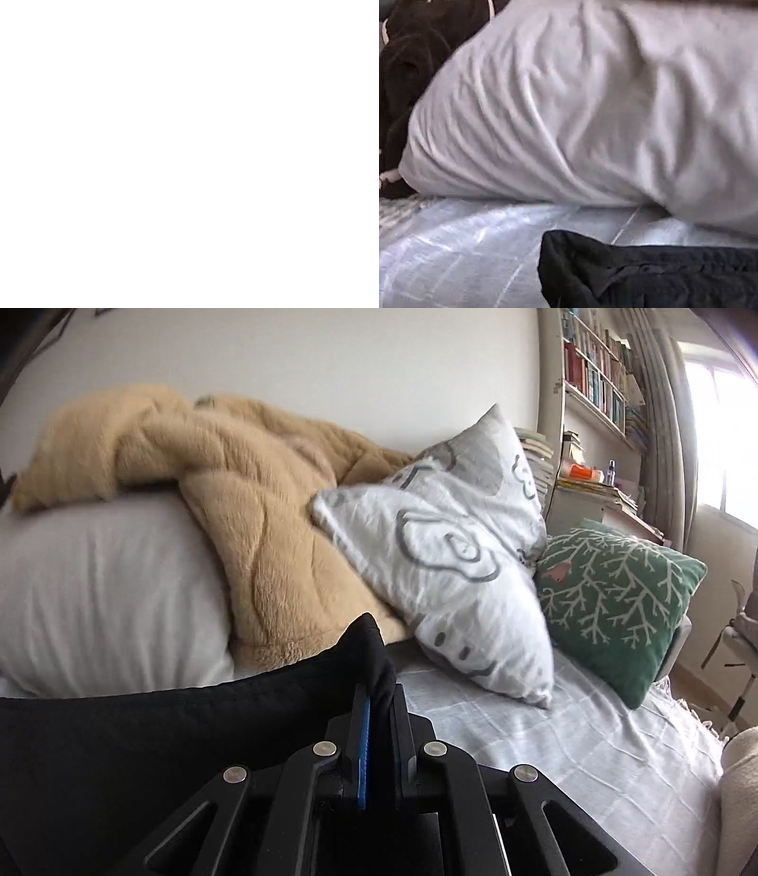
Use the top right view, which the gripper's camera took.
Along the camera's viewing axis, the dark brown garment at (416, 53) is 65.9 centimetres out.
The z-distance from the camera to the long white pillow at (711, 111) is 23.7 centimetres.
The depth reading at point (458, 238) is 30.3 centimetres.
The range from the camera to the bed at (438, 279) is 26.6 centimetres.
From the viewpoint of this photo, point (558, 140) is 30.2 centimetres away.
